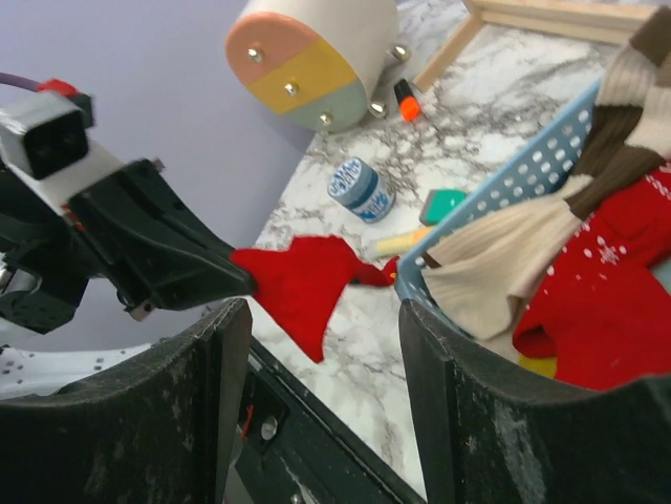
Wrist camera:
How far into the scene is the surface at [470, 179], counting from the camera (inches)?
19.0
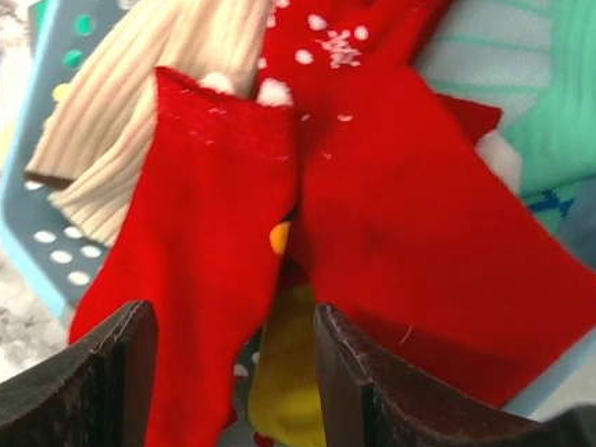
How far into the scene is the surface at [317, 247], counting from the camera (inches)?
6.5
